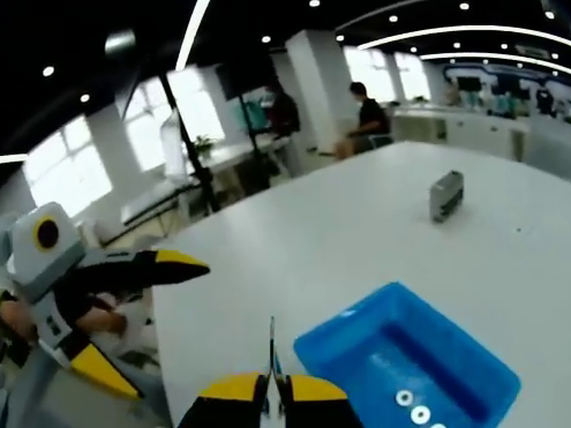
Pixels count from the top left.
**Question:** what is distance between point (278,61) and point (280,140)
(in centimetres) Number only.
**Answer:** 289.2

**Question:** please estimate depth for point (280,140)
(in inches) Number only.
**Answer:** 86.9

